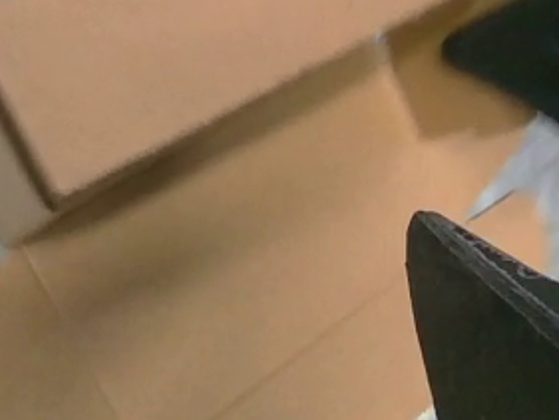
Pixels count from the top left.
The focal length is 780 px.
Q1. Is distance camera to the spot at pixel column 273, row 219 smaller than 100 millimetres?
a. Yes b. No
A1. b. No

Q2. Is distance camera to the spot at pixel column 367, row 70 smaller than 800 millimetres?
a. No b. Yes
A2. b. Yes

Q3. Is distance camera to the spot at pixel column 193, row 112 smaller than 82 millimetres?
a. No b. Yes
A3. a. No

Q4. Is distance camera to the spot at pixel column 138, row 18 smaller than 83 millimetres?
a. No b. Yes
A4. a. No

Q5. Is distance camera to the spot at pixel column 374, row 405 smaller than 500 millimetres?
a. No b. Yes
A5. b. Yes

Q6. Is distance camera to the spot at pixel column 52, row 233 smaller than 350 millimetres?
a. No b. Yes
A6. b. Yes

